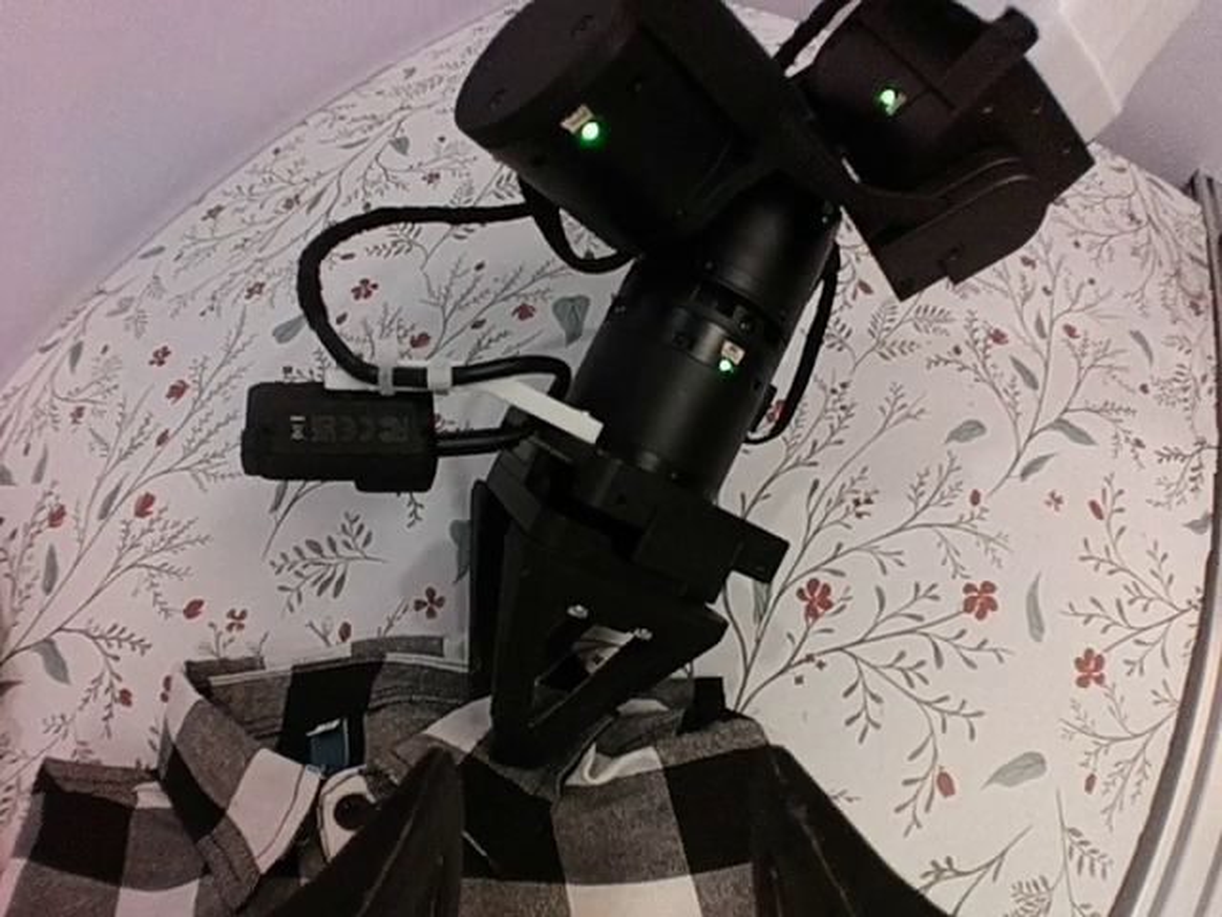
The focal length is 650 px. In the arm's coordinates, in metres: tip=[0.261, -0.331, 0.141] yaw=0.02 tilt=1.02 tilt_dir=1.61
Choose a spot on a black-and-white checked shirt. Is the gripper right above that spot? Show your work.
Black-and-white checked shirt: pixel (631, 826)
Spot straight below the gripper: (619, 801)
Error right in the picture ≈ 0.004 m
Error up in the picture ≈ -0.008 m
Picture right, in the arm's axes = (cos(yaw), sin(yaw)) = (cos(0.02), sin(0.02)) = (1.000, 0.020)
Picture up, in the arm's axes = (-sin(yaw), cos(yaw)) = (-0.020, 1.000)
Move = error right × picture right + error up × picture up = 0.004 × (1.000, 0.020) + (-0.008) × (-0.020, 1.000) = (0.004, -0.008) m
Target = tip + move = (0.261, -0.331) + (0.004, -0.008) = (0.265, -0.339) m
Distance to move = √(0.004² + (-0.008)²) = 0.009 m
Lined up (within 0.02 m)? 0.009 < 0.02, so yes
